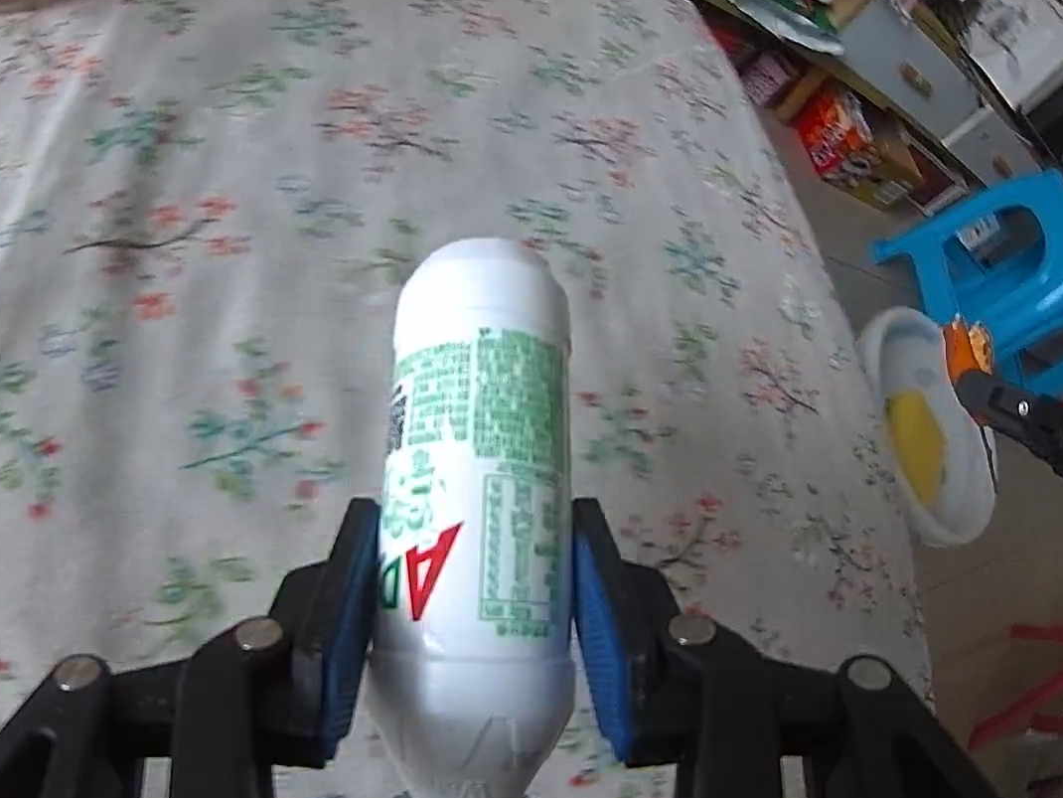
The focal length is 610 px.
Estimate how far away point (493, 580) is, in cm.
9.2
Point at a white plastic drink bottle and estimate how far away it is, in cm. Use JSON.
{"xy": [469, 688], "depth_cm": 8.4}
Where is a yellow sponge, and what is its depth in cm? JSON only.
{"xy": [916, 432], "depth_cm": 35.3}
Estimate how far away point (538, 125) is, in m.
0.276
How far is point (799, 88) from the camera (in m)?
0.987
